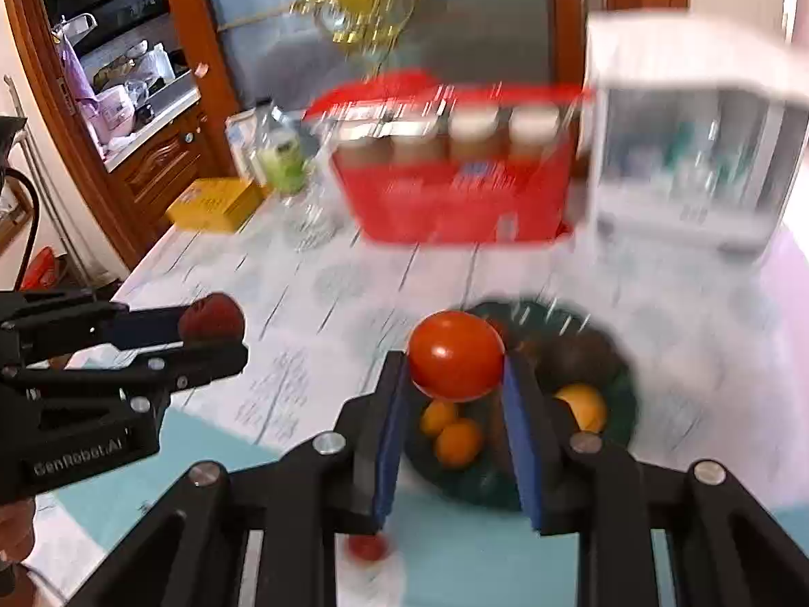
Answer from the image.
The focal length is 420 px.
Horizontal direction for moving the small red tomato @ (368, 550) to the yellow fruit @ (584, 402)? (left/right)
right
With the dark green scalloped plate @ (481, 482) as the reference, is the smooth red tomato @ (455, 352) down or up on screen?
up
The dark green scalloped plate @ (481, 482) doesn't move, so does the smooth red tomato @ (455, 352) have to travel farther from the camera or closer to the camera to get to it?
farther
In this image, would the smooth red tomato @ (455, 352) be right or left of the yellow fruit @ (584, 402)?
left
Estimate the width of the smooth red tomato @ (455, 352): is it above 0.7 in? Write 1 for yes and 0 for no.
1
Image-space vertical direction needed to move the small red tomato @ (368, 550) onto the smooth red tomato @ (455, 352): up or down?
up
If the robot picked up the yellow fruit @ (584, 402) and set it down at the smooth red tomato @ (455, 352), would the object move farther from the camera or closer to the camera?
closer
